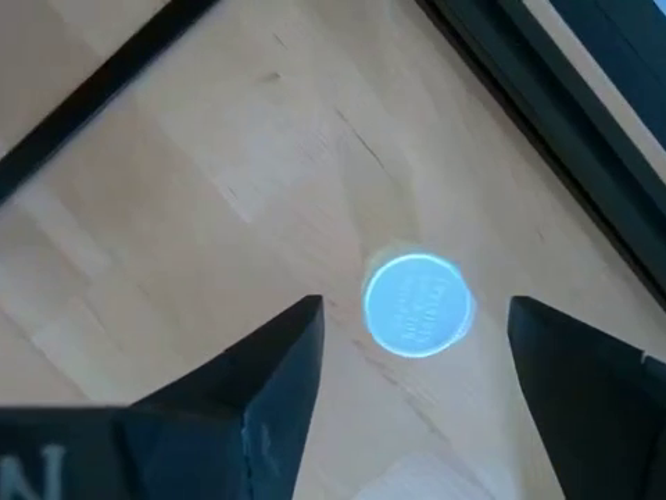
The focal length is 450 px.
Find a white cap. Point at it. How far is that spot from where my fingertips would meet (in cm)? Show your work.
Where the fingertips would meet: pixel (414, 325), depth ≈ 10.9 cm
White cap: pixel (419, 306), depth ≈ 11.1 cm
Ahead = object depth - fingertip depth = 11.1 - 10.9 = 0.2 cm
Right of the fingertips ≈ 0.1 cm
Down from the fingertips ≈ -0.4 cm
Straight-line distance = sqrt(ahead^2 + right^2 + down^2) = sqrt(0.2^2 + 0.1^2 + (-0.4)^2) = 0.5 cm
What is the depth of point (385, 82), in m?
0.172
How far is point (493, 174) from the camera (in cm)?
17.7
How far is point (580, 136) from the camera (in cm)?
16.2
